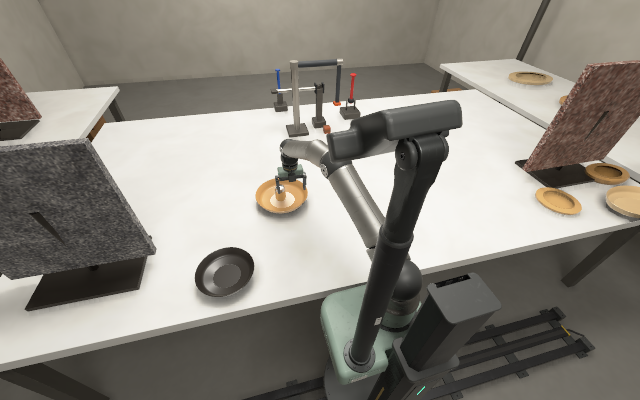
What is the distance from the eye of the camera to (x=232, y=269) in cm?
110.3

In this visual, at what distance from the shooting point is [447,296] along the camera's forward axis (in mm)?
529

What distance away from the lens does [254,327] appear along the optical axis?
1.709 meters

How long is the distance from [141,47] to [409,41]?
15.462 ft

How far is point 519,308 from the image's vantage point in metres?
1.825

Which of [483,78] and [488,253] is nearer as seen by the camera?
[488,253]

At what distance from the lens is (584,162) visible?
1710 millimetres

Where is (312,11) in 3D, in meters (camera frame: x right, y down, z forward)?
(-0.126, -3.160, 4.640)

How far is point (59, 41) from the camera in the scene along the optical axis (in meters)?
4.088

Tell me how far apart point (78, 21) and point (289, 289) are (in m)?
5.365

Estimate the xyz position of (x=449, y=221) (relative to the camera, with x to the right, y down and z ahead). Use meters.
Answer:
(0.619, 0.103, 1.324)

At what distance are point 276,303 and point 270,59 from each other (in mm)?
4954

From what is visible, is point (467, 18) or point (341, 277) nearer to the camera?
point (341, 277)

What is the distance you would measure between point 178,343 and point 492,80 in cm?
345.9

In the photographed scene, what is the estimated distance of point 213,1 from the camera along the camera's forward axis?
4.236 meters

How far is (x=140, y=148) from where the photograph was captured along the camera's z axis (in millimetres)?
1755

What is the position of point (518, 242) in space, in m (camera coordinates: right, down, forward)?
(0.885, 0.190, 1.234)

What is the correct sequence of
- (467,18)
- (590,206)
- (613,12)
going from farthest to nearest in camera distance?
(467,18) > (613,12) > (590,206)

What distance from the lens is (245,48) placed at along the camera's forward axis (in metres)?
4.757

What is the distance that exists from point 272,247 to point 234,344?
2.754 feet

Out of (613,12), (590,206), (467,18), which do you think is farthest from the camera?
(467,18)

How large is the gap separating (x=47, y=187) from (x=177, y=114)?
3.441m

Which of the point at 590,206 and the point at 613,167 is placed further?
the point at 613,167
